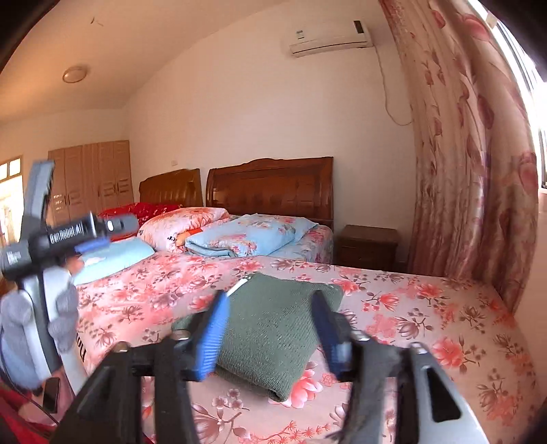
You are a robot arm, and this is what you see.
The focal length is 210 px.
Operator: Is the nightstand less than 2 m out from the lens? Yes or no?
Robot: Yes
Operator: At which pixel can you see a wooden headboard, and how far away, in metres?
Robot: (x=270, y=188), 2.0 m
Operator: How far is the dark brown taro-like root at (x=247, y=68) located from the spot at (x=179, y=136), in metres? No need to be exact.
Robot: Not in the image
